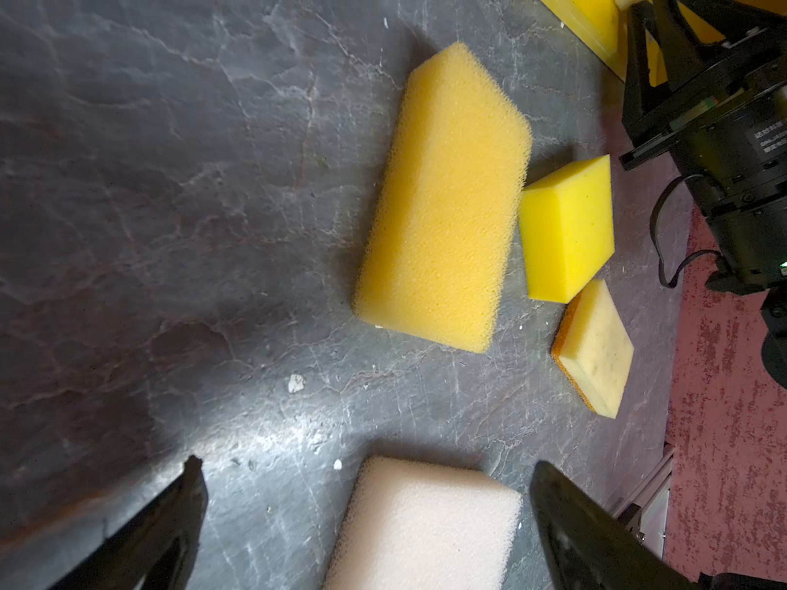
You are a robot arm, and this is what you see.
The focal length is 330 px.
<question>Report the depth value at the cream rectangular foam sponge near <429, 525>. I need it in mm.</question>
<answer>about 150mm</answer>
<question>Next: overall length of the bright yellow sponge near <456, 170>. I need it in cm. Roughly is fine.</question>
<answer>about 11cm</answer>
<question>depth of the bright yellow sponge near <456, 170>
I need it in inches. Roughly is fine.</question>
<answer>about 5in</answer>
